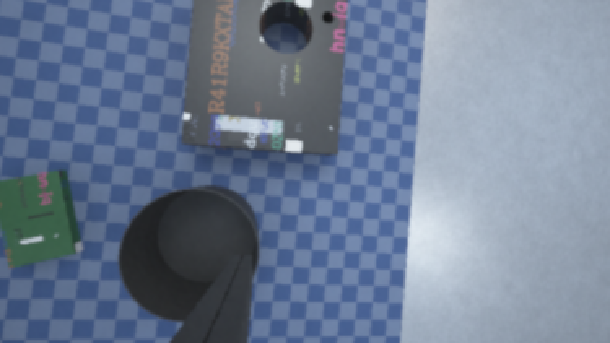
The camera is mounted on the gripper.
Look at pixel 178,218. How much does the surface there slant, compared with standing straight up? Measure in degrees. 90
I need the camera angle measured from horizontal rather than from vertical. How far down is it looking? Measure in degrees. 83
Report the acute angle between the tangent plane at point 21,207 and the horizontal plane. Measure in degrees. 0
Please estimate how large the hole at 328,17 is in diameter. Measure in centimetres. 1.3
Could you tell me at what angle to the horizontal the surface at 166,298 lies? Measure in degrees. 87
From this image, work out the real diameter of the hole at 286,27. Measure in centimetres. 5.2
